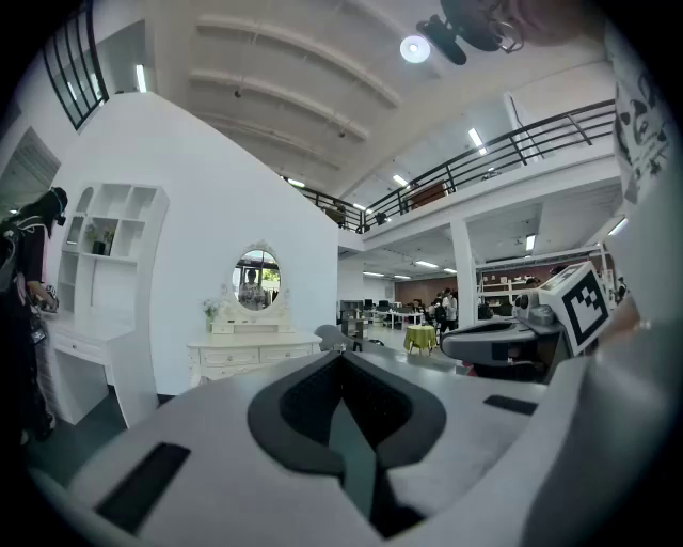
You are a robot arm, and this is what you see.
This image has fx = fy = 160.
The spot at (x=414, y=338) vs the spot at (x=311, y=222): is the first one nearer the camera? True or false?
False
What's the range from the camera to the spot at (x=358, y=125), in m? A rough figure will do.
Approximately 4.5 m.
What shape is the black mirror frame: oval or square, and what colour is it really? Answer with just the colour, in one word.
White
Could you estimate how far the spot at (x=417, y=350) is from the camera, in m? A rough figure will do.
Its depth is about 3.7 m.
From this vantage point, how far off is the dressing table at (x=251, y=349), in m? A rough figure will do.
Somewhere near 1.0 m.
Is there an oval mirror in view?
Yes, above the white dresser.
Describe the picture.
A fisheye view from a gripper shows a large white room with an upper railing, a white dresser with an oval mirror, a white desk with shelves, and people standing around.
